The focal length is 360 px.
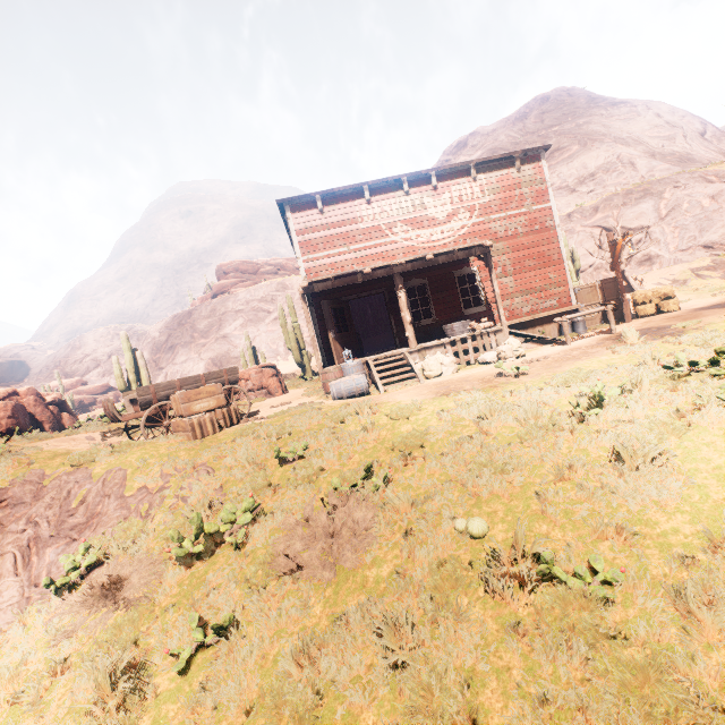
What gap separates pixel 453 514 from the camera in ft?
14.4

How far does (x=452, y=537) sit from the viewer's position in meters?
4.16

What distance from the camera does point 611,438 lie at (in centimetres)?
462

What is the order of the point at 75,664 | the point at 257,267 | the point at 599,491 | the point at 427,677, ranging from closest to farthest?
1. the point at 427,677
2. the point at 599,491
3. the point at 75,664
4. the point at 257,267

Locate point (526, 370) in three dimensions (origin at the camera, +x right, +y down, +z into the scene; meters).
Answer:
(3.86, 0.20, 8.55)

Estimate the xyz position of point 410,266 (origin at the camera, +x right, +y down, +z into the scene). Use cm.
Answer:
(152, -303, 1146)

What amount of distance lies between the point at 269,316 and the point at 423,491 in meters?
40.8

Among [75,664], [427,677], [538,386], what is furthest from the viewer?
[538,386]

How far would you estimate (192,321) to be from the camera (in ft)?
160

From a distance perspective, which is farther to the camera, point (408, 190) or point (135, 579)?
point (408, 190)

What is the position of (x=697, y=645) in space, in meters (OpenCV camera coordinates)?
(2.36, 1.99, 2.55)

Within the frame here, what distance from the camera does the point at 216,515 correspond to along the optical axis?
5840mm

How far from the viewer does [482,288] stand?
1377cm

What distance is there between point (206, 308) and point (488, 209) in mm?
43553

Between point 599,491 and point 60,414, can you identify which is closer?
point 599,491

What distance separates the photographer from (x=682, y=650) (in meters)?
2.46

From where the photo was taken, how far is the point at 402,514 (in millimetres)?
4742

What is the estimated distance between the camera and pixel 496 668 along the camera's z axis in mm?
2791

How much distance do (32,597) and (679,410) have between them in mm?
9547

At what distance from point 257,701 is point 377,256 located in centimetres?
1247

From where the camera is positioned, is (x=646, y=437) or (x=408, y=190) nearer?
(x=646, y=437)

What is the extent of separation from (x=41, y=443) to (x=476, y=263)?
14.8 m

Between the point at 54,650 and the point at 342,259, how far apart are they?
39.1 feet
